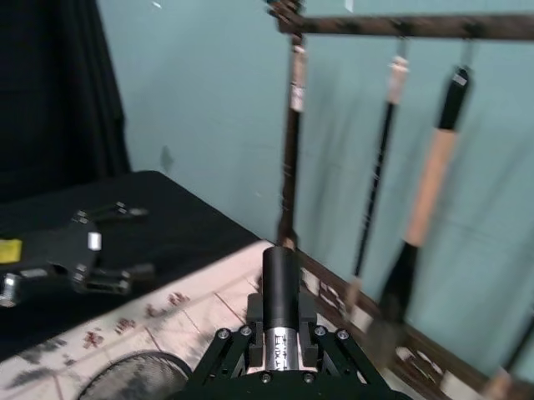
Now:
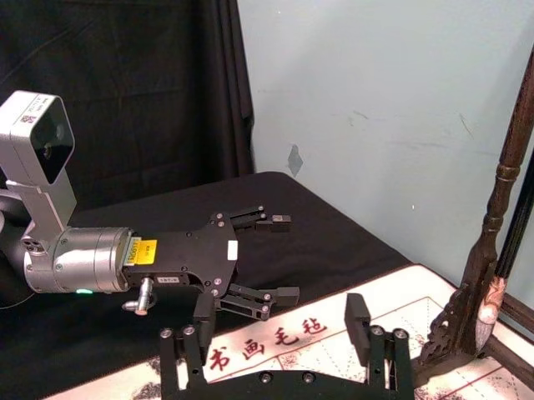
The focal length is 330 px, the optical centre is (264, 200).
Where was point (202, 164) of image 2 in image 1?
[73, 166]
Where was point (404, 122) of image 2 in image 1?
[245, 127]
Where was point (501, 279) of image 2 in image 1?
[289, 239]
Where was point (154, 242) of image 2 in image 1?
[18, 242]
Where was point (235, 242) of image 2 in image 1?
[96, 233]
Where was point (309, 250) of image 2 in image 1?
[177, 238]
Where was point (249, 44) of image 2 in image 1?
[115, 47]
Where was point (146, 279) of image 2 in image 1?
[9, 274]
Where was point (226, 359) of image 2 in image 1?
[100, 338]
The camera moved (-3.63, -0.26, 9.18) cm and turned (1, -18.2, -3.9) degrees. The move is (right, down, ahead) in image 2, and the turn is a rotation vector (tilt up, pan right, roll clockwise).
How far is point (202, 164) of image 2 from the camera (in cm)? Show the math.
Match in image 1: (73, 166)
Lens distortion: small
With the camera's turn undone = (73, 166) rotated by (-1, 18.2, 3.9) degrees = (197, 167)
Disparity in x = 197 − 202 = -5 px, too small to triangulate
Depth by eye ≈ 90.5 cm
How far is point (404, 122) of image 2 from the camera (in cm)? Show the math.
Match in image 1: (245, 127)
Lens distortion: small
With the camera's turn undone = (245, 127) rotated by (-1, 18.2, 3.9) degrees = (357, 133)
Disparity in x = 357 − 404 = -47 px
Pixels from centre = 357 − 264 = 93 px
Depth = (focal length × move right − pixels from centre × move ahead) ÷ disparity = (330 × (-3.63) − 93 × 9.18) ÷ (-47) = (-1197.9 − 853.74) ÷ (-47) = -2051.64 ÷ (-47) = 43.7 cm
